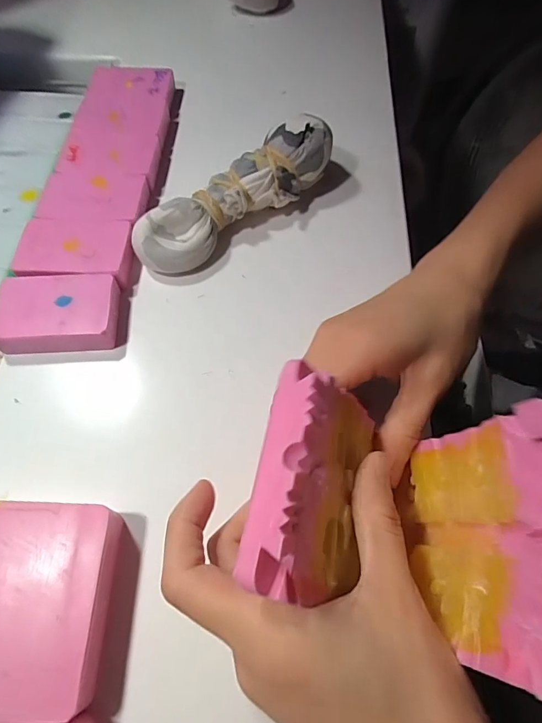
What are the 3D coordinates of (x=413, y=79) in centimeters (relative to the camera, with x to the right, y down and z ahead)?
(20.7, -41.3, 64.7)

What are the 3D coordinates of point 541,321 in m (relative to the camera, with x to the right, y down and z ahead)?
(0.566, -0.083, 0.934)

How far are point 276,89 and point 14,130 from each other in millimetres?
323

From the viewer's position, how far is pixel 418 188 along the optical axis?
0.76 meters

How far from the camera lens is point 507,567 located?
138 millimetres

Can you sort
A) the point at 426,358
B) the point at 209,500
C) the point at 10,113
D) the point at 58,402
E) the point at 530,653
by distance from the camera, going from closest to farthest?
the point at 530,653, the point at 209,500, the point at 426,358, the point at 58,402, the point at 10,113

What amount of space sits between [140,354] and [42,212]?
129mm

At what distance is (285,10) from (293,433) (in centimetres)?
47.9

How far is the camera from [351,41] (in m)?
0.48

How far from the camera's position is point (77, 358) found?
253 mm

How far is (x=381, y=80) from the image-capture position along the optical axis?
0.54 meters

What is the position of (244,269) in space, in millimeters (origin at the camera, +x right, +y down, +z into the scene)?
(-19, -62, 290)

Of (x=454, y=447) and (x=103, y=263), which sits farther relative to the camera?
(x=103, y=263)

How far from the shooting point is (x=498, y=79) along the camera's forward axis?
0.78m

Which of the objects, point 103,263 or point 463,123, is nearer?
point 103,263

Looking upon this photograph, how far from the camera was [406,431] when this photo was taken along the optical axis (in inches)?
7.66

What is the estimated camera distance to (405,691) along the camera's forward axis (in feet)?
0.41

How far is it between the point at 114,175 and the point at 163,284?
0.318 feet

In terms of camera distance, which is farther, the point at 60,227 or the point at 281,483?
the point at 60,227

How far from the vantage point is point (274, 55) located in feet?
1.56

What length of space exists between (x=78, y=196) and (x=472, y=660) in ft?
1.07

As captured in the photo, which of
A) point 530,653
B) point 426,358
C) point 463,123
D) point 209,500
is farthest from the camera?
point 463,123

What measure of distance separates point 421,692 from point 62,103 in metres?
0.46
